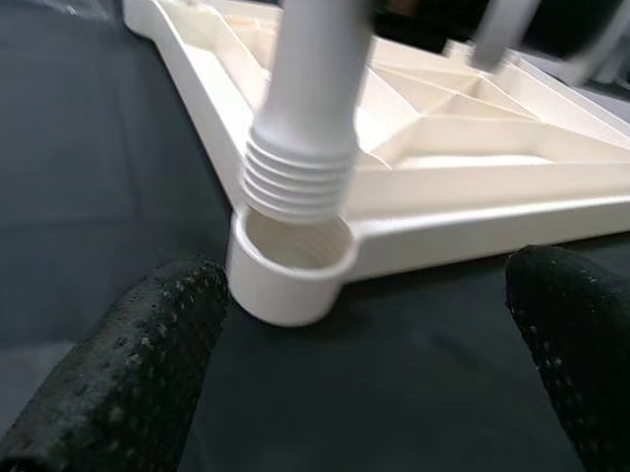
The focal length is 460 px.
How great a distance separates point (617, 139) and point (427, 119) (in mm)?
248

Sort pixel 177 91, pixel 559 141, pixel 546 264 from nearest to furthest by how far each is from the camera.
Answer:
pixel 546 264 → pixel 177 91 → pixel 559 141

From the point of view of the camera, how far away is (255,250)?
0.18 metres

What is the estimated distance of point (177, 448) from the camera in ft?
0.24

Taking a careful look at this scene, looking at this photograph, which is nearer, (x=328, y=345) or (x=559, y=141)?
(x=328, y=345)

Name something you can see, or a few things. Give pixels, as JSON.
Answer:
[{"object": "round corner socket", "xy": [292, 260]}]

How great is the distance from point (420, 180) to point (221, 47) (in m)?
0.22

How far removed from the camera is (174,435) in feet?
0.24

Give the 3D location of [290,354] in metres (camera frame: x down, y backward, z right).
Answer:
(0.048, -0.185, -0.010)

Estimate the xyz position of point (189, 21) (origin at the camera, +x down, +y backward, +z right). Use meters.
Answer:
(-0.174, -0.377, -0.103)

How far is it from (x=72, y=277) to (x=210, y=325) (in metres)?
0.12

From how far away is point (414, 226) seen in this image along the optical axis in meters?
0.21

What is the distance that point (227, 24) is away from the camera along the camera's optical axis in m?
0.38

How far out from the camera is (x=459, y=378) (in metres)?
0.20

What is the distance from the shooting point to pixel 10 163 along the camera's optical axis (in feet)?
0.75

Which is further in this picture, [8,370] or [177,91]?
[177,91]

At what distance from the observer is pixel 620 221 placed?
0.33m

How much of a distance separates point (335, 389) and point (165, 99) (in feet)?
0.77
